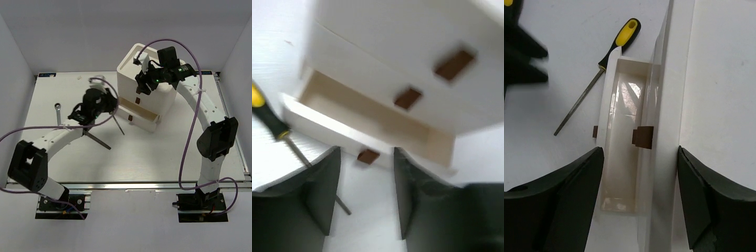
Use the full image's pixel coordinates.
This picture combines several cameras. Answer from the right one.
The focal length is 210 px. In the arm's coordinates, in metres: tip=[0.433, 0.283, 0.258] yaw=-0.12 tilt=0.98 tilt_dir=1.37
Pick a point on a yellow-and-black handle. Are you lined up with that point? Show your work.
Yellow-and-black handle: pixel (618, 41)
Going straight down, the gripper lands at: (629, 148)
Error right in the picture ≈ -0.026 m
Error up in the picture ≈ 0.192 m
Picture right, in the arm's axes = (cos(yaw), sin(yaw)) = (cos(-0.12), sin(-0.12)) = (0.993, -0.120)
Picture up, in the arm's axes = (-sin(yaw), cos(yaw)) = (0.120, 0.993)
Move = error right * picture right + error up * picture up = -0.026 * (0.993, -0.120) + 0.192 * (0.120, 0.993) = (-0.003, 0.194) m
Target = tip + move = (0.433, 0.283) + (-0.003, 0.194) = (0.430, 0.477) m
Length of the move = sqrt((-0.003)^2 + 0.194^2) = 0.194 m
Lined up (within 0.02 m)? 0.194 >= 0.02, so no
